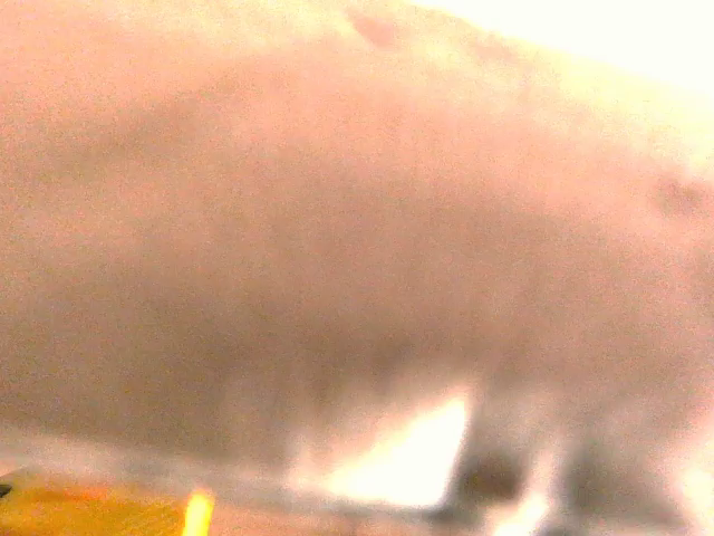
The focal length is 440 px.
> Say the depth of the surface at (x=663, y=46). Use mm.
roughly 111 millimetres
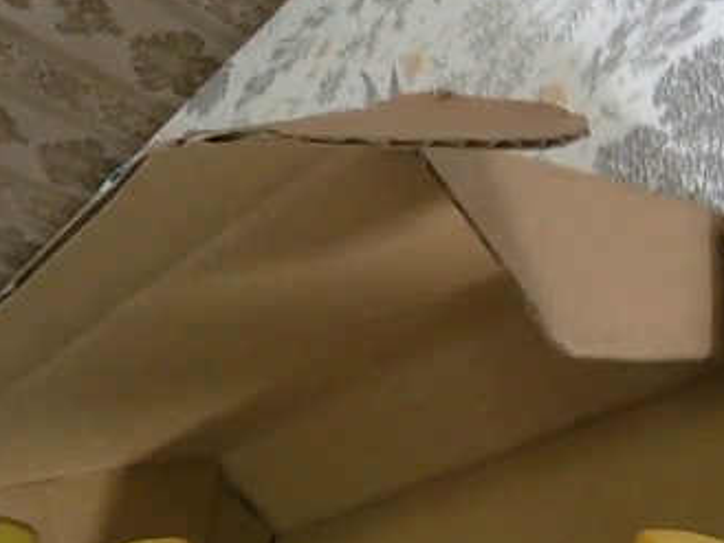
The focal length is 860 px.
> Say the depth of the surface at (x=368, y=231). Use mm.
roughly 196 millimetres
